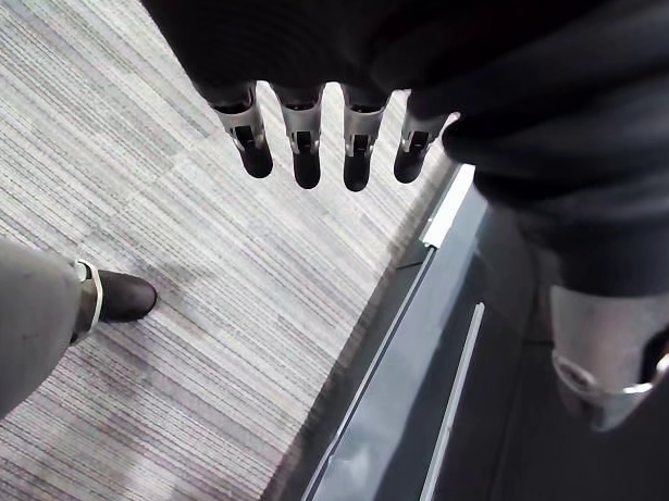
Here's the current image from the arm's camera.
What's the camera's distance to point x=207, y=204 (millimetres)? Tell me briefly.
The range from the camera to point x=207, y=204 is 596 mm.
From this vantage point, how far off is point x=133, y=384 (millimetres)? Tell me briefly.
Point x=133, y=384 is at a depth of 477 mm.
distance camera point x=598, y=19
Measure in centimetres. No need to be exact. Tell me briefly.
The distance from the camera to point x=598, y=19 is 4 cm.
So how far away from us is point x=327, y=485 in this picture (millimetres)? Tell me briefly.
The range from the camera to point x=327, y=485 is 437 mm.
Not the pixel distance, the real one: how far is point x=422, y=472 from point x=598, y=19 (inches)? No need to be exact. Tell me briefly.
Point x=422, y=472 and point x=598, y=19 are 24 in apart.
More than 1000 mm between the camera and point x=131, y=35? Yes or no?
No.
